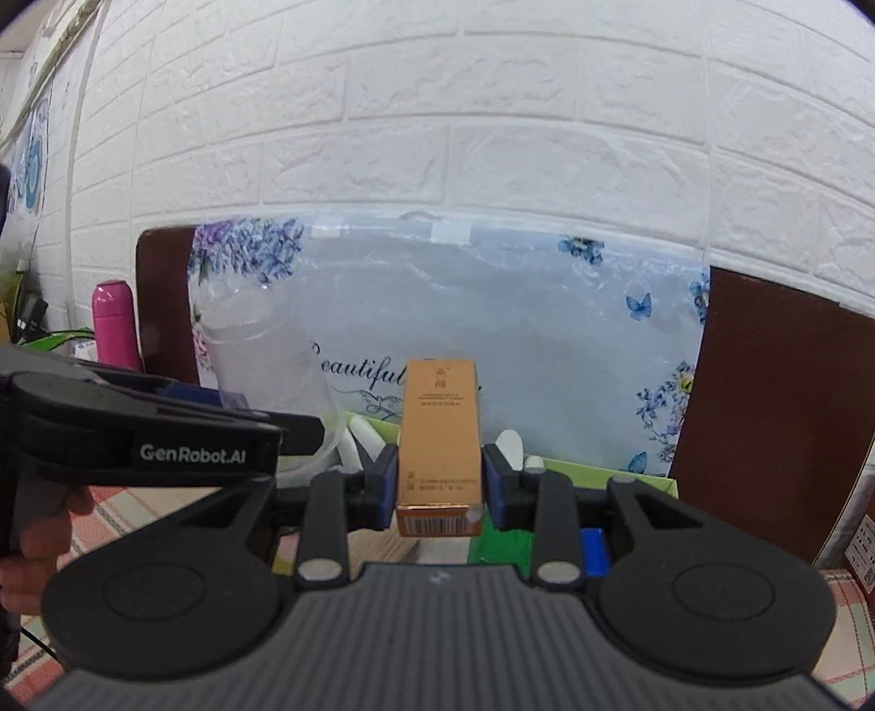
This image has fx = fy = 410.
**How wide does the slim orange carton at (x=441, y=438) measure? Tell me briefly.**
Looks like 2.7 cm.

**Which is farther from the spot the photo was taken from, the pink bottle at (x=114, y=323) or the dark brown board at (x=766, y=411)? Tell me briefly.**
The pink bottle is the farther one.

